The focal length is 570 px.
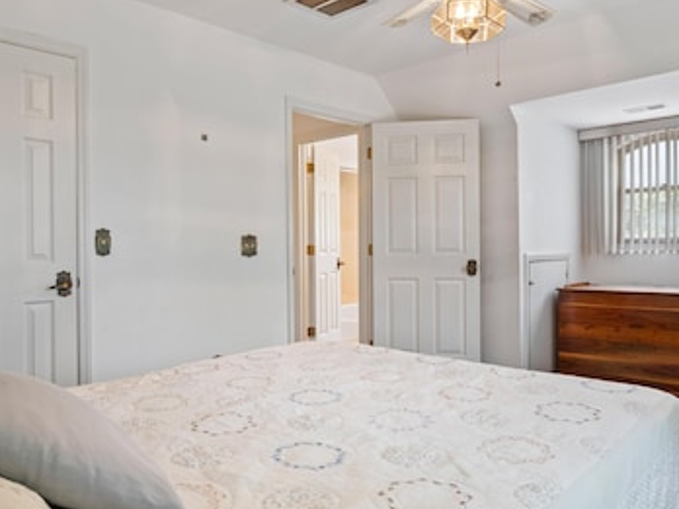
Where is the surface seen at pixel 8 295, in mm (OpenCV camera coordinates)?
(-1536, 191, 2635)

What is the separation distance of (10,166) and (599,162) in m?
4.39

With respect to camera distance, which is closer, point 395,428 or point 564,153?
point 395,428

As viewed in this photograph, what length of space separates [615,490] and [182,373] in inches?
58.5

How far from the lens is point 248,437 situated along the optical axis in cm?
142

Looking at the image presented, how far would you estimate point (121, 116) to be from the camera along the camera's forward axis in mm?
3017

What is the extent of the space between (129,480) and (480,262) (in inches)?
143

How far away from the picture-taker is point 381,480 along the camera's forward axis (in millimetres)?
1147

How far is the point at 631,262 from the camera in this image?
4736mm

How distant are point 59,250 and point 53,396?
6.39 ft

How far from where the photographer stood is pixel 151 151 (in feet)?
10.3

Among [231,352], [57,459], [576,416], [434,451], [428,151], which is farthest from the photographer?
[428,151]

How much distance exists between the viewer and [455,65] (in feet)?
13.1

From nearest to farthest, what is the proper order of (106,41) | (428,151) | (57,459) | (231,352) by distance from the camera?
(57,459) < (106,41) < (231,352) < (428,151)

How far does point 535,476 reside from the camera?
45.1 inches

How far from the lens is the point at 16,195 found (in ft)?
8.75

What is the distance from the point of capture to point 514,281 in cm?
415

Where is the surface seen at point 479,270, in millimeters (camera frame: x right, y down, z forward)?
(1048, 118, 4230)

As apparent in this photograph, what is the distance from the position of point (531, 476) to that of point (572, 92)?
126 inches

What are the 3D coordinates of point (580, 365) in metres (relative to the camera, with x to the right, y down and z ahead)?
(1.87, 0.86, 4.37)

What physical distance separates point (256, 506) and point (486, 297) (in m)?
3.50

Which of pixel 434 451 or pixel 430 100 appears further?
pixel 430 100

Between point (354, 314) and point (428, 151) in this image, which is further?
point (354, 314)
